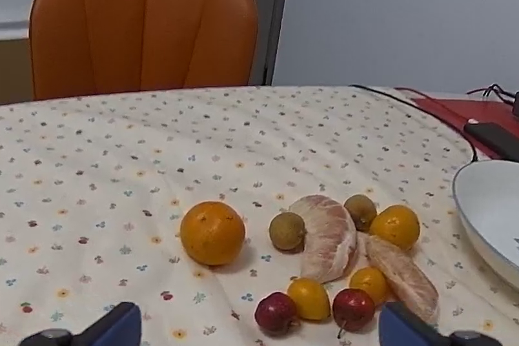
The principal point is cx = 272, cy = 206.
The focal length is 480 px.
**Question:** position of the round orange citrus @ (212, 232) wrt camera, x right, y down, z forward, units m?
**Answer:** -0.032, 0.023, 0.304

